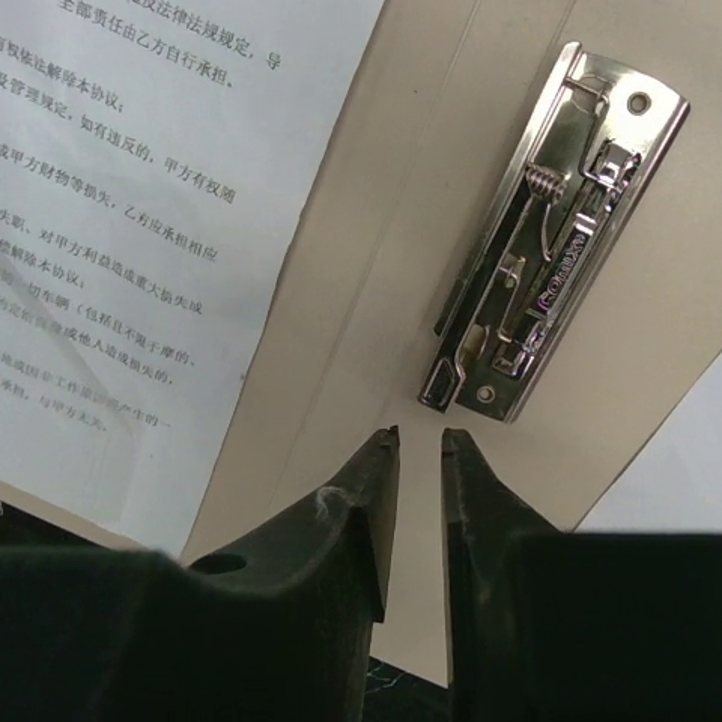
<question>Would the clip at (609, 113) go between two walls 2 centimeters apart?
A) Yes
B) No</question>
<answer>B</answer>
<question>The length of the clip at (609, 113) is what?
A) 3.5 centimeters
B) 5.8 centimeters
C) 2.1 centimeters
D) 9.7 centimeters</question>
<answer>D</answer>
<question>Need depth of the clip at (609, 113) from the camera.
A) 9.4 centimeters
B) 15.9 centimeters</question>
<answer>B</answer>
